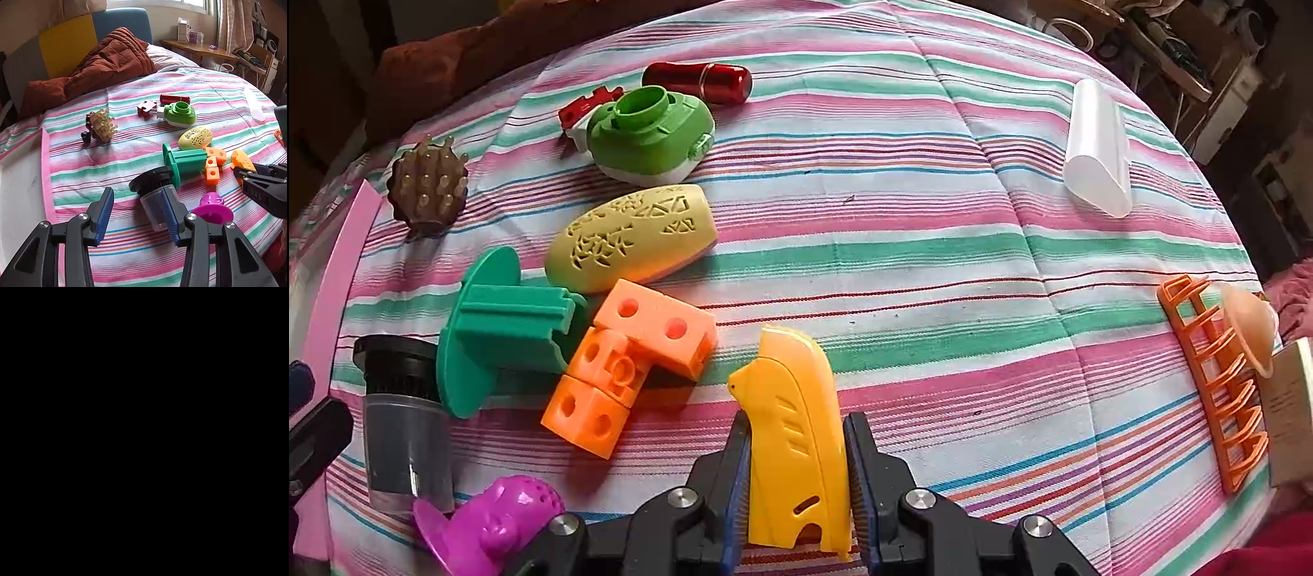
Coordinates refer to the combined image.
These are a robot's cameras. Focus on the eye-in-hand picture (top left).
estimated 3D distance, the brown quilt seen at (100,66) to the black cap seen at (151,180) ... 38.4 cm
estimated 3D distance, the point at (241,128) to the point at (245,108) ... 11.3 cm
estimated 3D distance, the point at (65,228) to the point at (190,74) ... 52.3 cm
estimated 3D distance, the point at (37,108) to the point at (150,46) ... 63.3 cm
